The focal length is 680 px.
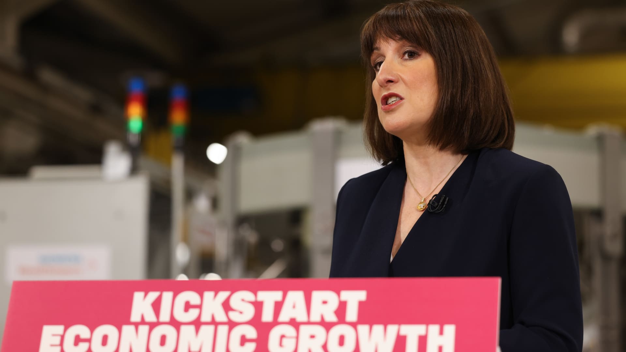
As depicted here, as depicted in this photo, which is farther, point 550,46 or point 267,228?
point 550,46

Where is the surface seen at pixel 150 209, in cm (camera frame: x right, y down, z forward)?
(-70, 14, 294)

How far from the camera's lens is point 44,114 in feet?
20.5

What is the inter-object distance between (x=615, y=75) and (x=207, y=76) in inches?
186

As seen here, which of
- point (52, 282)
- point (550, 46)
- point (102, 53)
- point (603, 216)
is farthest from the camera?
point (550, 46)

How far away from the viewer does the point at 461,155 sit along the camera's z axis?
887 mm

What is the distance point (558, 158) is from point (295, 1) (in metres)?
5.18

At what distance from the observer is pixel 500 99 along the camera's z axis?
2.88ft

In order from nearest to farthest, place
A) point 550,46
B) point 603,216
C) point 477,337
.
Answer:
point 477,337 → point 603,216 → point 550,46

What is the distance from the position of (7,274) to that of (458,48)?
232 cm

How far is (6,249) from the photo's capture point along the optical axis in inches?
106

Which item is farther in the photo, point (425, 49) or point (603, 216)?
point (603, 216)

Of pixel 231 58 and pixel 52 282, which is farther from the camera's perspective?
pixel 231 58

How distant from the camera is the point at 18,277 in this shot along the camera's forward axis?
8.67 feet

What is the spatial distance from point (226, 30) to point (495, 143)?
761cm

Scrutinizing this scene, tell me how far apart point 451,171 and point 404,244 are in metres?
0.13

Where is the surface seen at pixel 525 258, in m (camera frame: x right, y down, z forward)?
(0.23, 0.09, 0.75)

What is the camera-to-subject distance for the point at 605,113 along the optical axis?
24.9 ft

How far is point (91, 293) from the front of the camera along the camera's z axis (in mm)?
729

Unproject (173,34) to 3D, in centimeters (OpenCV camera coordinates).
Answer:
(-164, -166, 802)

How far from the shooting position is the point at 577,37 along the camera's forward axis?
7.70m

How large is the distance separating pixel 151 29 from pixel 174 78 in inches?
36.2

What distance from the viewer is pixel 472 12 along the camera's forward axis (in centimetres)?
723
